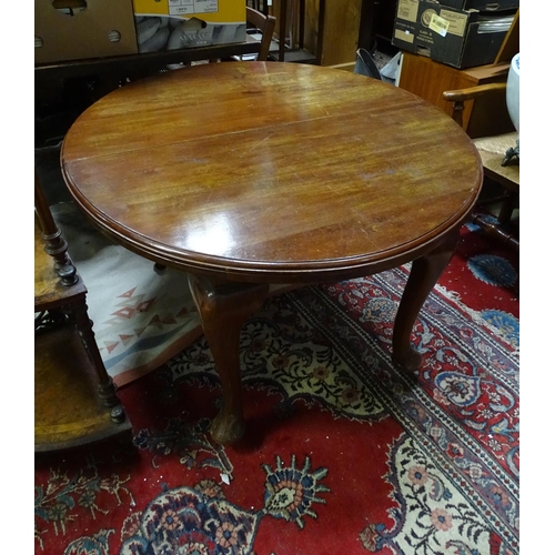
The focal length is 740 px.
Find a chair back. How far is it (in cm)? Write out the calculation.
Location: (264, 30)
Endpoints: (256, 10), (266, 59)
Apparent size = √((266 − 256)² + (59 − 10)²) = 50 px
Physical size ≈ 18.9 cm
Depth = focal length × physical size / apparent size = 740 × 18.9 / 50 = 279.7 cm
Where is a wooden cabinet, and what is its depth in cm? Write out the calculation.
Location: (455, 79)
Endpoints: (401, 62), (513, 125)
Apparent size = √((513 − 401)² + (125 − 62)²) = 129 px
Physical size ≈ 55.1 cm
Depth = focal length × physical size / apparent size = 740 × 55.1 / 129 = 316.1 cm
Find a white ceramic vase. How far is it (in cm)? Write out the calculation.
Location: (514, 91)
Endpoints: (515, 54), (518, 141)
Apparent size = √((518 − 515)² + (141 − 54)²) = 87 px
Physical size ≈ 30.6 cm
Depth = focal length × physical size / apparent size = 740 × 30.6 / 87 = 260.3 cm
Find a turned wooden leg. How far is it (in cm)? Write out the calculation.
Location: (224, 342)
Endpoints: (224, 282), (229, 442)
Apparent size = √((229 − 224)² + (442 − 282)²) = 160 px
Physical size ≈ 42.7 cm
Depth = focal length × physical size / apparent size = 740 × 42.7 / 160 = 197.5 cm
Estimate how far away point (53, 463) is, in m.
2.202
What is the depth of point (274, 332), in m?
2.594
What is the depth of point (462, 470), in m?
2.203
